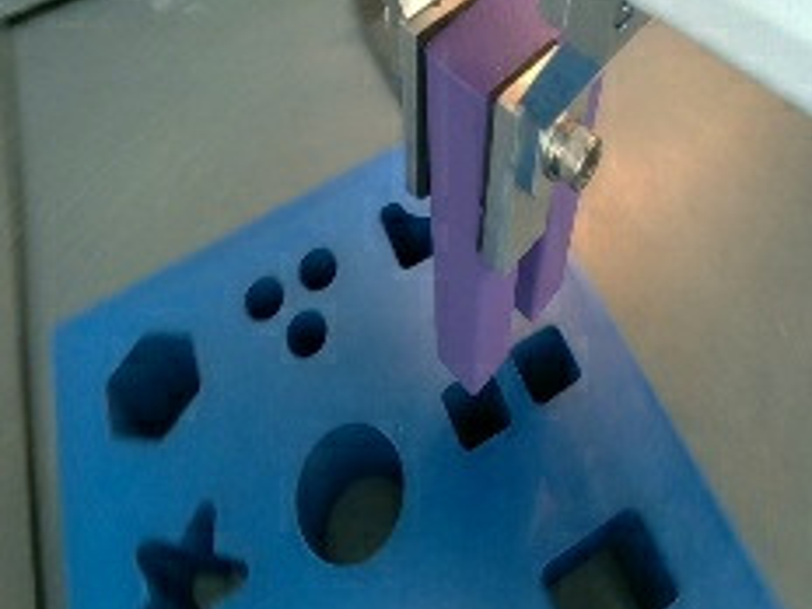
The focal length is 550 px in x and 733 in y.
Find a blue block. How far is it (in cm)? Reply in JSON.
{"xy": [211, 411], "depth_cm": 23.1}
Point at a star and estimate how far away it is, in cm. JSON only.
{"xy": [183, 579], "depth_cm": 24.0}
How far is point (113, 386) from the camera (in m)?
0.242
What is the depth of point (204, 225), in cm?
33.5
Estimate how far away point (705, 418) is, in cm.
26.9
